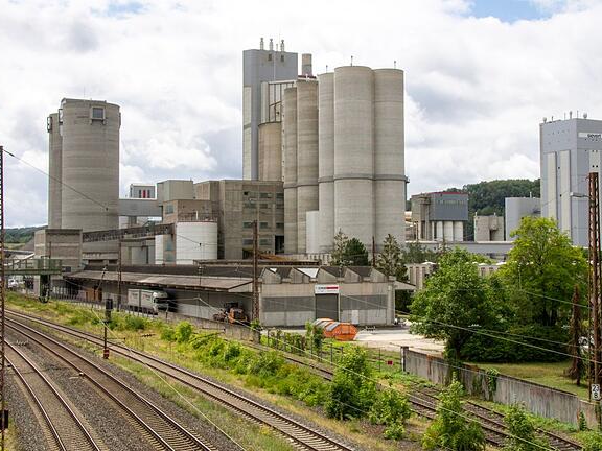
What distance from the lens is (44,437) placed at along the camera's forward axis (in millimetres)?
27121

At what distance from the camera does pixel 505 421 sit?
2522cm

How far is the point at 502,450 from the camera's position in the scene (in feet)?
81.2

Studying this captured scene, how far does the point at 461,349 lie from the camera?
162ft

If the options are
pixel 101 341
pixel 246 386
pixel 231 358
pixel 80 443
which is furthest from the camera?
pixel 101 341

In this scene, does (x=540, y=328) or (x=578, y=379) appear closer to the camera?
(x=578, y=379)

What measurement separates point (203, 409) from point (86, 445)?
618cm

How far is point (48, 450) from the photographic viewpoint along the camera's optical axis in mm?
25315

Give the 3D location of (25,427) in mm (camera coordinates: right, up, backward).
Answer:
(-10528, -7735, -28760)

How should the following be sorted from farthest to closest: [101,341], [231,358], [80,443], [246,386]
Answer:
[101,341] → [231,358] → [246,386] → [80,443]

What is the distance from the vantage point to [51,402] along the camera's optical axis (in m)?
33.9

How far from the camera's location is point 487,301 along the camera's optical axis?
48.6 metres

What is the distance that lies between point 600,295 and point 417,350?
24062 mm

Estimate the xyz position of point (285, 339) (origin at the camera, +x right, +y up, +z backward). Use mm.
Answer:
(-1045, -7915, -51796)

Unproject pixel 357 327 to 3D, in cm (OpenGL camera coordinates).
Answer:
(528, -945, -6938)

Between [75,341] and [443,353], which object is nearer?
[443,353]

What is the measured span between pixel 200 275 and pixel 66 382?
3994cm

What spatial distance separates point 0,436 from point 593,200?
23.0 metres

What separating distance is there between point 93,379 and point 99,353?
37.7 feet

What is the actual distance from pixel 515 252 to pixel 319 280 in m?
19.5

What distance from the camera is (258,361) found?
41904 mm

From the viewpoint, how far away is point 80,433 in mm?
27623

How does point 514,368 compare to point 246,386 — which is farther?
point 514,368
